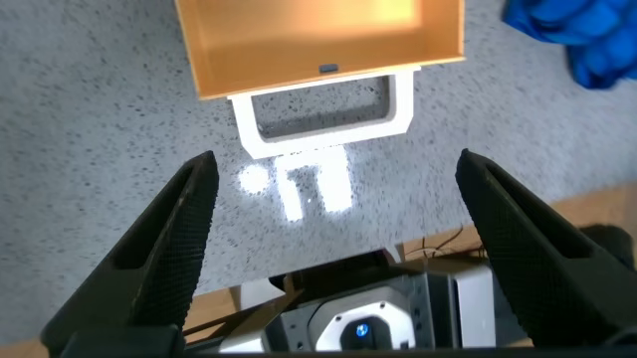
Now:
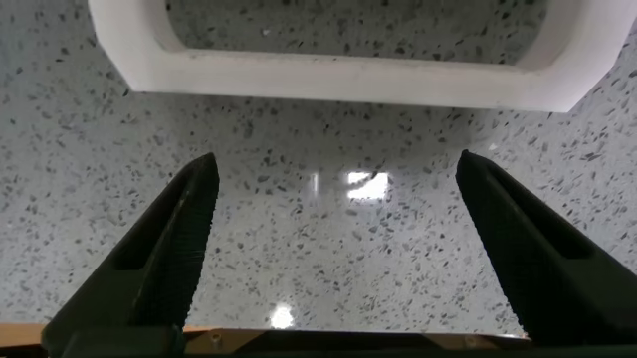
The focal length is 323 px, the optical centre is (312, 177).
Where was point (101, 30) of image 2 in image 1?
[244, 141]
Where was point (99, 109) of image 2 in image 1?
[220, 171]
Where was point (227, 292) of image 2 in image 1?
[288, 249]
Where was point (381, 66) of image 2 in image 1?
[340, 131]
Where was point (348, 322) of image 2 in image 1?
[351, 249]
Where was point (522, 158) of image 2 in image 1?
[404, 149]
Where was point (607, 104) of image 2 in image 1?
[428, 120]
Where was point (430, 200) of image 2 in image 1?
[372, 176]
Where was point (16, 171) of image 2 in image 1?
hidden
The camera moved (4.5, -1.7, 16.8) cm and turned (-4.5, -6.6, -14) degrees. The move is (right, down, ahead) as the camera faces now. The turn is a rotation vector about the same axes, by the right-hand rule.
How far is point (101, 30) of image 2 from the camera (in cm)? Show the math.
In image 1: (244, 141)
Lens distortion: small
Corrected for the turn = (244, 141) rotated by (4.5, 6.6, 14) degrees = (295, 105)
Parallax in x = 295 - 101 = 194 px
Pixels from centre = 295 - 312 = -17 px
Depth = (focal length · move right - pixels from centre · move ahead) / parallax = (323 · 4.5 - (-17) · 16.8) / 194 = (1453.5 - (-285.6)) / 194 = 1739.1 / 194 = 9.0 cm
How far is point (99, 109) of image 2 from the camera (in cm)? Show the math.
In image 1: (220, 171)
Lens distortion: small
Corrected for the turn = (220, 171) rotated by (4.5, 6.6, 14) degrees = (265, 129)
Parallax in x = 265 - 99 = 166 px
Pixels from centre = 265 - 312 = -47 px
Depth = (focal length · move right - pixels from centre · move ahead) / parallax = (323 · 4.5 - (-47) · 16.8) / 166 = (1453.5 - (-789.6)) / 166 = 2243.1 / 166 = 13.5 cm
